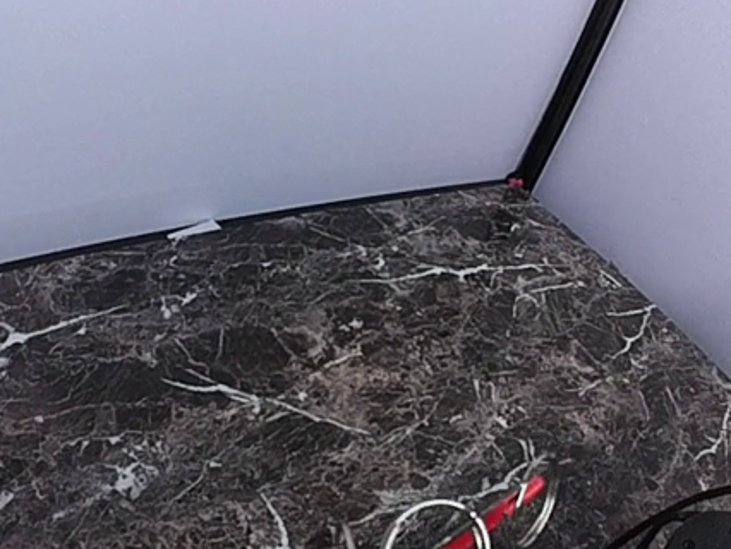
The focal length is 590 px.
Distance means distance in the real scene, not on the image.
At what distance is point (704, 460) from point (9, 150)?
0.752 metres

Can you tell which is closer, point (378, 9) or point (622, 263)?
point (378, 9)

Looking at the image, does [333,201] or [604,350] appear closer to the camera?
[604,350]

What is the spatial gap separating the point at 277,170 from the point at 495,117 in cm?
35.9

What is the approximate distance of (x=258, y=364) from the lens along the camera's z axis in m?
0.485

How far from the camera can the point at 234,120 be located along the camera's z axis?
572mm

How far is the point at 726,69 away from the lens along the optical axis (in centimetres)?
68.1

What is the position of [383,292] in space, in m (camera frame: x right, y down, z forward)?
(0.019, 0.019, 0.608)

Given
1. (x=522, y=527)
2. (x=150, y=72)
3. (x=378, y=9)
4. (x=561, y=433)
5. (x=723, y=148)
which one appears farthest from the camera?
(x=723, y=148)

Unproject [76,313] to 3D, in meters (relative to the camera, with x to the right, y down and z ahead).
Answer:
(-0.248, 0.031, 0.464)

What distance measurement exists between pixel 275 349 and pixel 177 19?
0.301 m

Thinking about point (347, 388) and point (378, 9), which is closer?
point (347, 388)

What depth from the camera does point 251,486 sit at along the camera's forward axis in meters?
0.395

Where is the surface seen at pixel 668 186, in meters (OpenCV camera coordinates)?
(0.448, -0.134, 0.791)

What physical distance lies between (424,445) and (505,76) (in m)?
0.543

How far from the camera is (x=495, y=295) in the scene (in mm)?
659

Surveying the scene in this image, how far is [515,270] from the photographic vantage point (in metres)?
0.716

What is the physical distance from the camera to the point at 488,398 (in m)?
0.531

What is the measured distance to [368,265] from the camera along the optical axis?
63.7 cm

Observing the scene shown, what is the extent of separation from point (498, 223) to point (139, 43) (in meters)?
0.521

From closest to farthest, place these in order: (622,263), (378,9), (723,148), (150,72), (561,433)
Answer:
(150,72) → (561,433) → (378,9) → (723,148) → (622,263)

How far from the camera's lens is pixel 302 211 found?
2.241 ft

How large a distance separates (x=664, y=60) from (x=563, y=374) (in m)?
0.505
